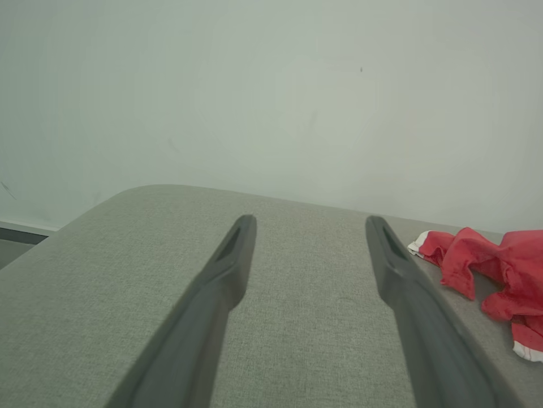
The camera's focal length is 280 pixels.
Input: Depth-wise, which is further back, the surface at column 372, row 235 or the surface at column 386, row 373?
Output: The surface at column 386, row 373
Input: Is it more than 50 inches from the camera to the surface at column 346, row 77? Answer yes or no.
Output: No
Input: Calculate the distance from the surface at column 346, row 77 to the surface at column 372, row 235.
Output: Around 21.7 inches
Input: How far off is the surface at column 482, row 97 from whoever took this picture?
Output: Around 21.4 inches
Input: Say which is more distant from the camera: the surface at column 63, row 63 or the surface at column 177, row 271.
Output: The surface at column 63, row 63
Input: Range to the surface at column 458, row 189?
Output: Around 24.8 inches
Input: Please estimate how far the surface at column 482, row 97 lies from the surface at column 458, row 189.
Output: Around 8.4 inches
